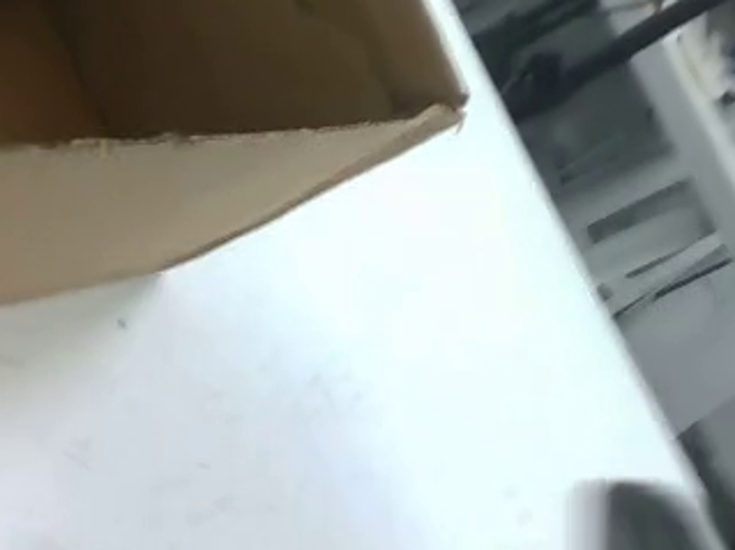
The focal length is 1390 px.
the spot at pixel (178,100) distance from viewpoint: 466mm
the spot at pixel (602,203) depth beyond the spot at pixel (270,357): 1941mm
the spot at pixel (171,1) vs the spot at pixel (464,249) nearer camera: the spot at pixel (171,1)
distance the spot at pixel (602,203) to the spot at pixel (464,249): 1800mm
the spot at pixel (49,505) depth (from camera): 387mm
the spot at pixel (314,378) → the spot at pixel (171,1) length: 153mm
